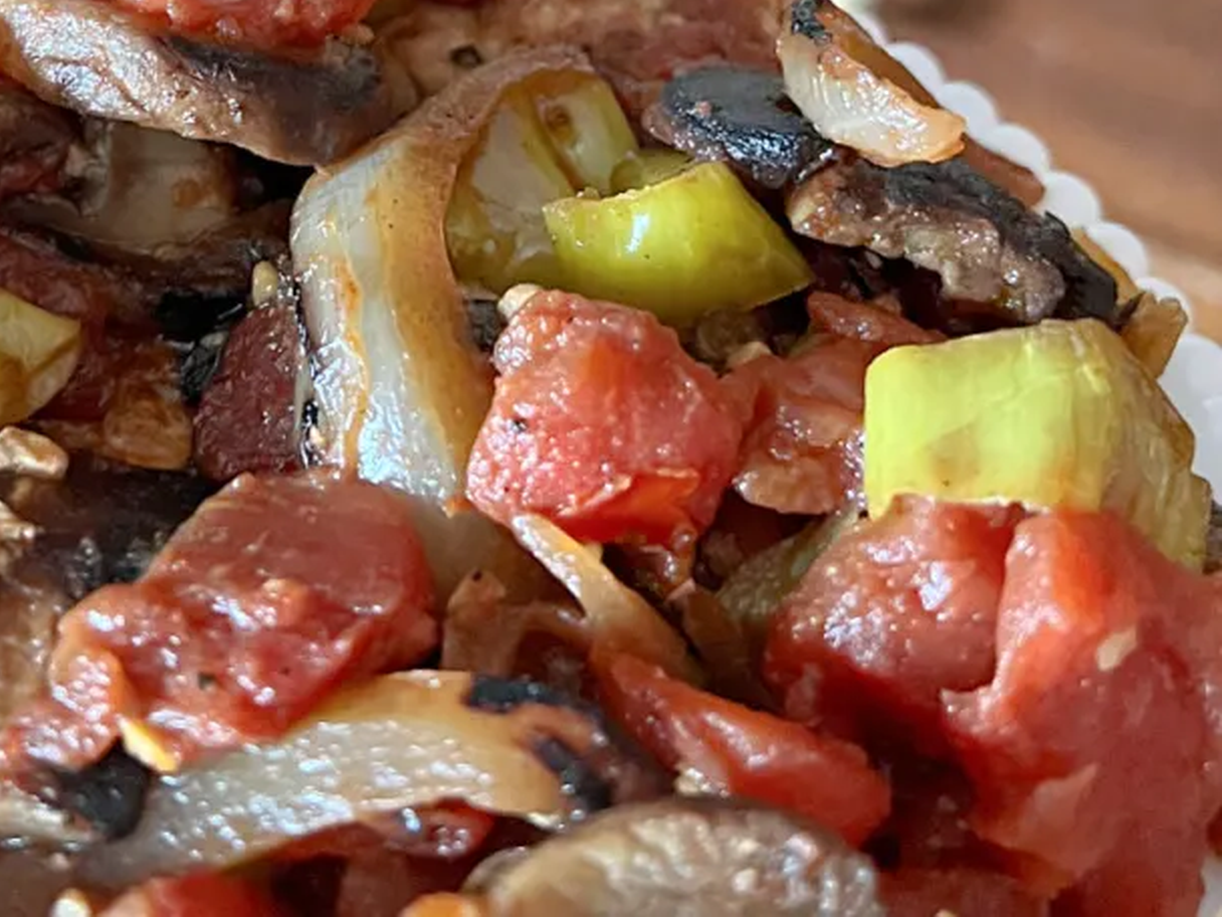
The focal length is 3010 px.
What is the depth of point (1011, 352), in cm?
23.5
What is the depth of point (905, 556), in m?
0.230
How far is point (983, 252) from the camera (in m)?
0.248
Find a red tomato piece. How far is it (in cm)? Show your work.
Location: (236, 622)
Endpoints: (7, 743), (413, 533)
Apparent size = sqrt((413 - 7)^2 + (743 - 533)^2) = 457 px
Physical size: about 3.4 cm
Distance = focal length * physical size / apparent size = 3010 * 3.4 / 457 = 22.4 cm
